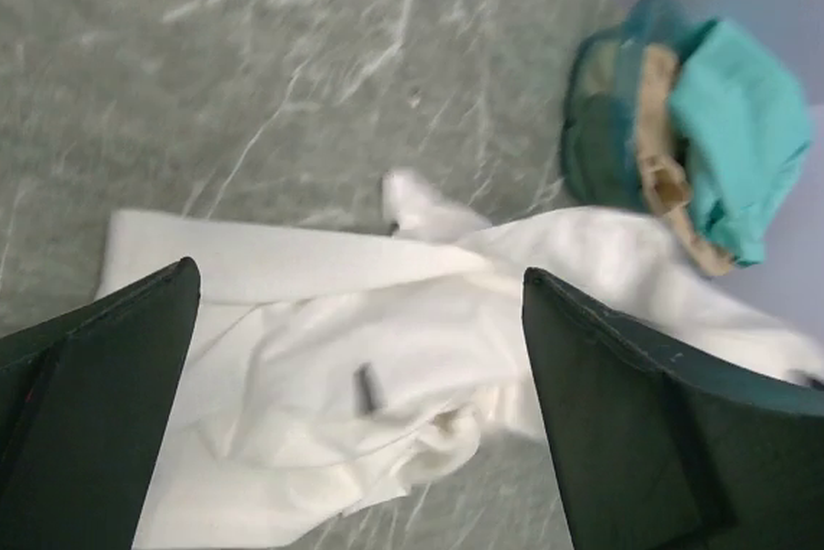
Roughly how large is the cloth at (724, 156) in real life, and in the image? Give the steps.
True span ~ 20.6 cm
Edge pixels: (695, 227), (768, 54)
Span in pixels = sqrt((768 - 695)**2 + (227 - 54)**2) = 188 px
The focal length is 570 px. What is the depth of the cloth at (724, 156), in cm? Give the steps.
Depth = focal length * true span / span in pixels = 570 * 20.6 / 188 = 62.5 cm
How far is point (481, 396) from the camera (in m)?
0.391
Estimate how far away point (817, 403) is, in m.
0.064
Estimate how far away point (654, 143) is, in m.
0.660
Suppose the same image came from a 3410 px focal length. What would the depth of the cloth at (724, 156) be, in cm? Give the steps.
Depth = focal length * true span / span in pixels = 3410 * 20.6 / 188 = 373.6 cm
